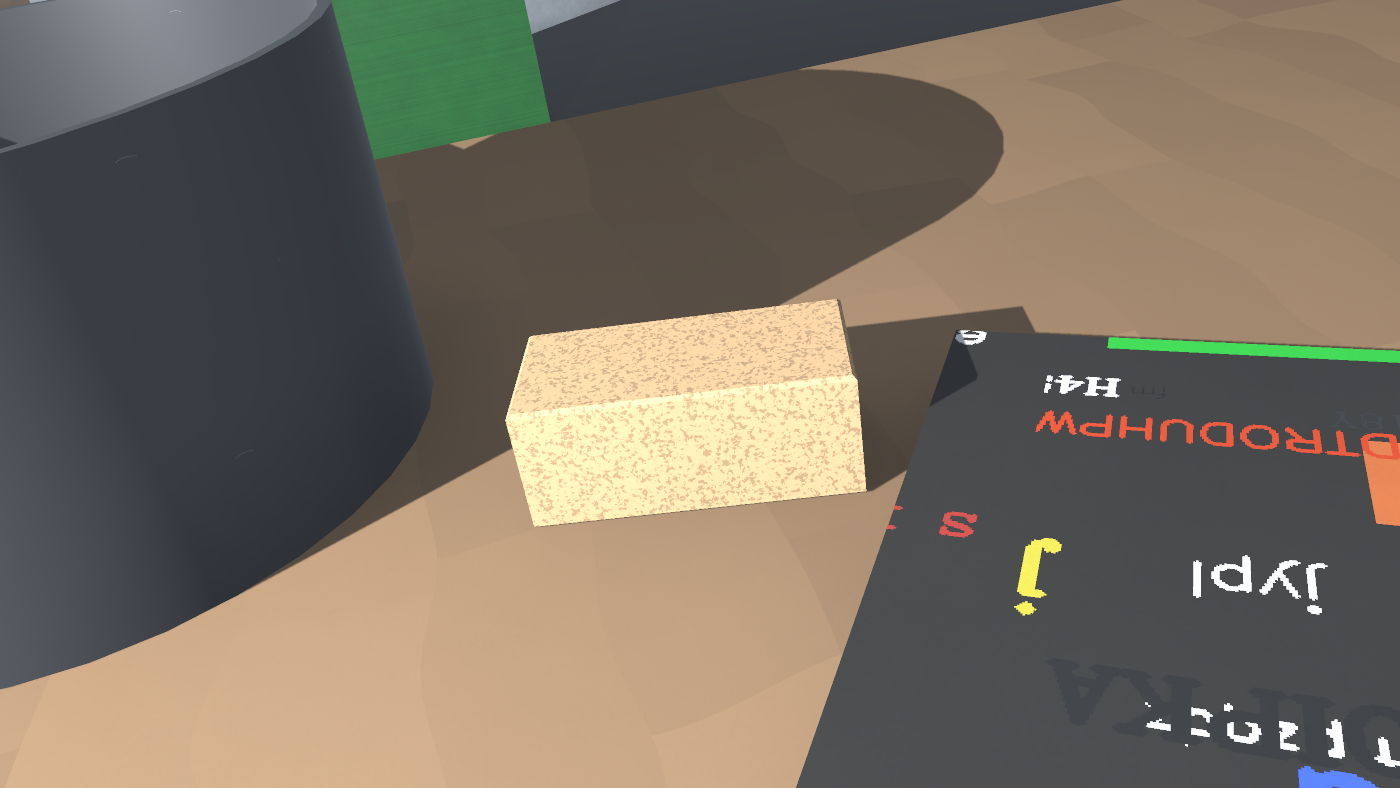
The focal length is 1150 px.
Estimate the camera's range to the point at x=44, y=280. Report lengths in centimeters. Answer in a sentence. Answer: The point at x=44, y=280 is at a depth of 19 centimeters.
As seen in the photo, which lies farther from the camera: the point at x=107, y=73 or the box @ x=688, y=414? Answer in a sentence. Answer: In terms of distance to the camera, between the point at x=107, y=73 and the box @ x=688, y=414 the larger belongs to the point at x=107, y=73.
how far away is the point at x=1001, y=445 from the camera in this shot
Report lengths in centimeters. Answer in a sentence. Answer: From the lens, the point at x=1001, y=445 is about 22 centimeters away.
